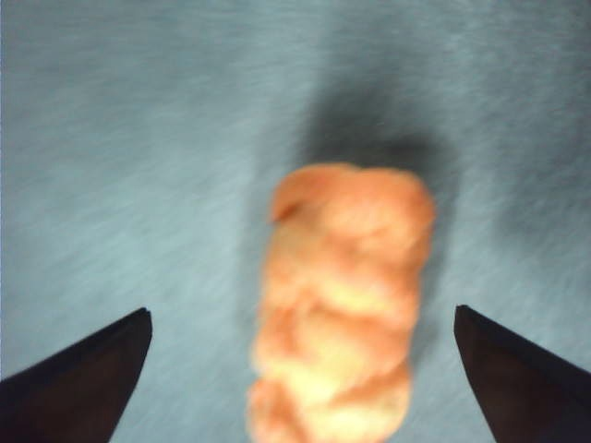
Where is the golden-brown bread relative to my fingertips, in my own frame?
Right by 0.011 m, then up by 0.007 m, then forward by 0.003 m

